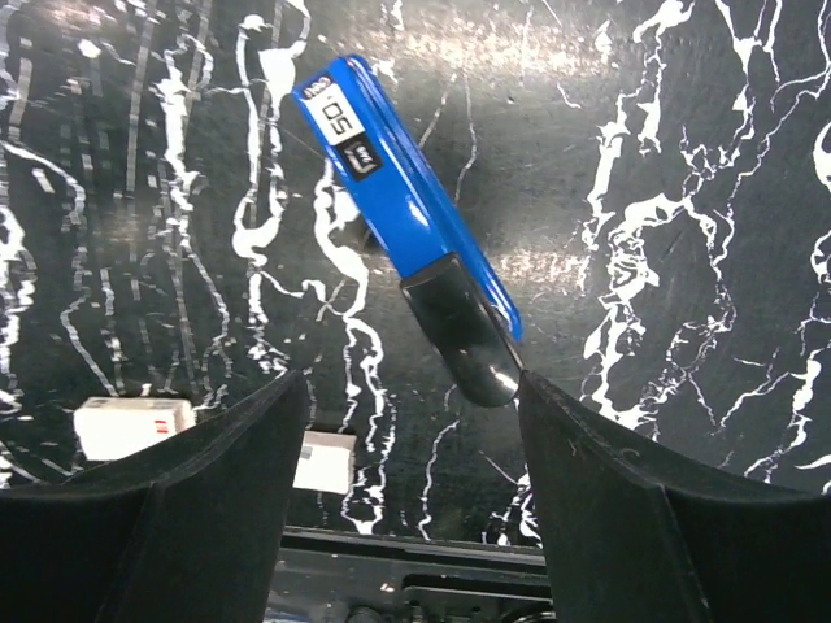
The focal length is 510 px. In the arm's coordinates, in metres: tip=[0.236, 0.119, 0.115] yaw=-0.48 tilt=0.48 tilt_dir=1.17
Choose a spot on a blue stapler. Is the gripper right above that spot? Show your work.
Blue stapler: at (465, 312)
Going straight down, the gripper lands at: (417, 319)
Error right in the image ≈ 0.018 m
Error up in the image ≈ 0.005 m
Image right, in the arm's axes = (cos(yaw), sin(yaw)) = (cos(-0.48), sin(-0.48)) = (0.887, -0.462)
Image up, in the arm's axes = (-sin(yaw), cos(yaw)) = (0.462, 0.887)
Move = error right × image right + error up × image up = 0.018 × (0.887, -0.462) + 0.005 × (0.462, 0.887) = (0.018, -0.004) m
Goal = tip + move = (0.236, 0.119) + (0.018, -0.004) = (0.254, 0.115) m
Distance to move = √(0.018² + (-0.004)²) = 0.018 m
Lined up (within 0.02 m)? 0.018 < 0.02, so yes
